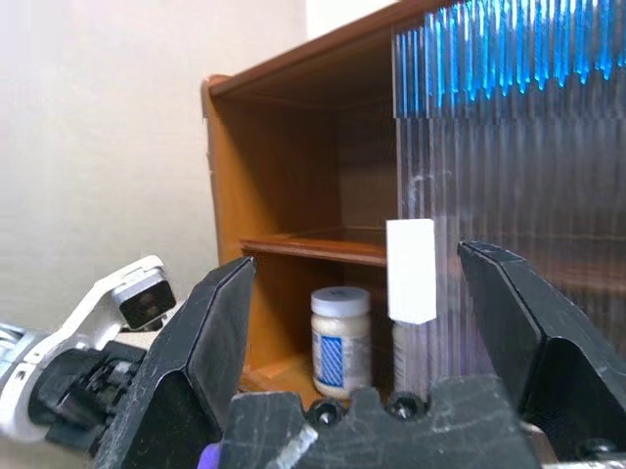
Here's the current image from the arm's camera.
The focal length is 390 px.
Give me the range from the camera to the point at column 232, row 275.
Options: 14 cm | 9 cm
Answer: 9 cm
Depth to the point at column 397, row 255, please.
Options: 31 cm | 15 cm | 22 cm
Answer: 22 cm
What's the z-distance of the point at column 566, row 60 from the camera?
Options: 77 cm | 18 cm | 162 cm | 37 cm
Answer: 18 cm
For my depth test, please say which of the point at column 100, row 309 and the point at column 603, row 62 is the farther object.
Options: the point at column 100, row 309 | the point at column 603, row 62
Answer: the point at column 100, row 309
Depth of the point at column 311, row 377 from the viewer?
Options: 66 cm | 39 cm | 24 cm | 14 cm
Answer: 39 cm
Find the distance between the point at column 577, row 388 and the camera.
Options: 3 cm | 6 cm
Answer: 6 cm
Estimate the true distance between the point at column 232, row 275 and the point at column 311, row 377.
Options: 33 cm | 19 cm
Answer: 33 cm
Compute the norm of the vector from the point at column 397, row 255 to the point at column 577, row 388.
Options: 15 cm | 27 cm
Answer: 15 cm
